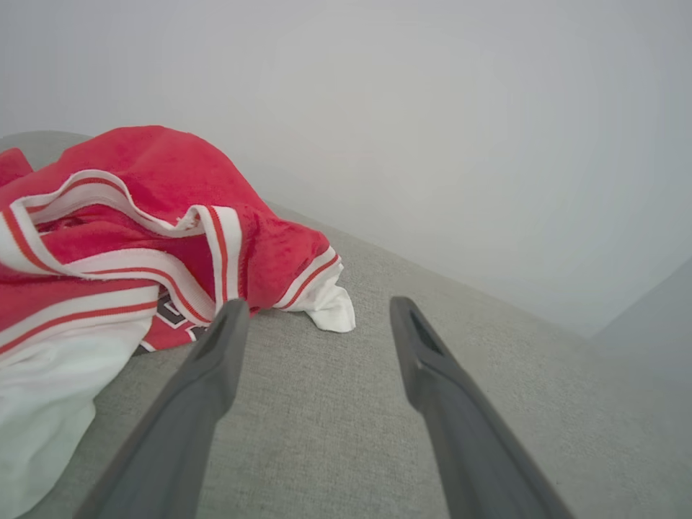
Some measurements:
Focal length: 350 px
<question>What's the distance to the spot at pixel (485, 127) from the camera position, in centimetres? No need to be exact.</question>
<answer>54 cm from the camera.</answer>
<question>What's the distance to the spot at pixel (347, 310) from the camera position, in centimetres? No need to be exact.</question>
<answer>27 cm from the camera.</answer>
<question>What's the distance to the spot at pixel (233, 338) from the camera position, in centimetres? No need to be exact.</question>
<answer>9 cm from the camera.</answer>
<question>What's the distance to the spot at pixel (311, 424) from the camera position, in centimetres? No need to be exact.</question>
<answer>20 cm from the camera.</answer>
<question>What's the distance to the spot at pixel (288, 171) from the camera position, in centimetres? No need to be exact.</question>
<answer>58 cm from the camera.</answer>
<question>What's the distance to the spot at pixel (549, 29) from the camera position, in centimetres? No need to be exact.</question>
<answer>48 cm from the camera.</answer>
